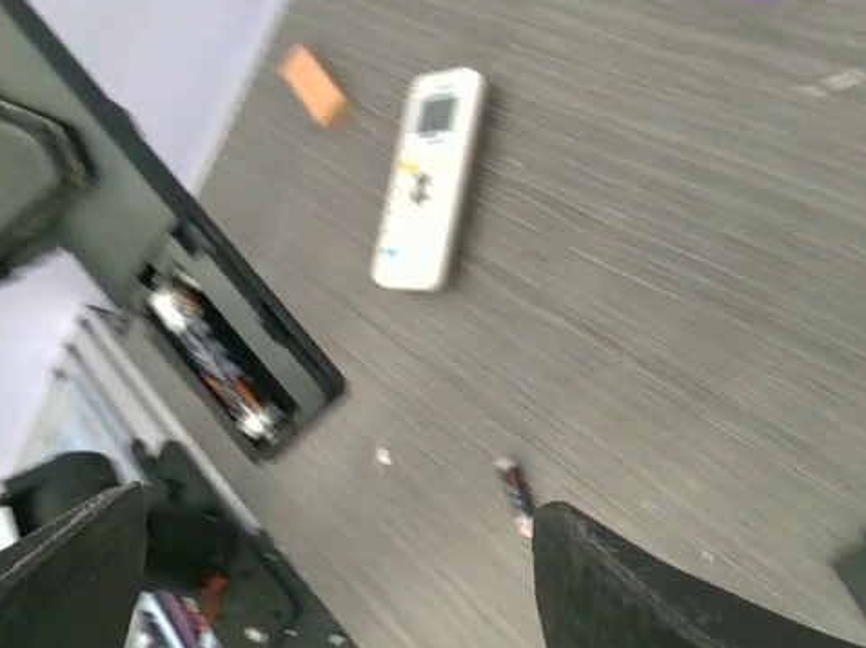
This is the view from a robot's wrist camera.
How long is the remote in actual size?
(1) 458 mm
(2) 132 mm
(3) 246 mm
=> (2) 132 mm
What's the z-distance of the remote from the camera?
(1) 874 mm
(2) 3134 mm
(3) 462 mm
(4) 1655 mm
=> (3) 462 mm
how far is the remote seen at column 440, row 122 from the orange block seen at column 305, row 77 in real life
(1) 306 mm
(2) 153 mm
=> (2) 153 mm
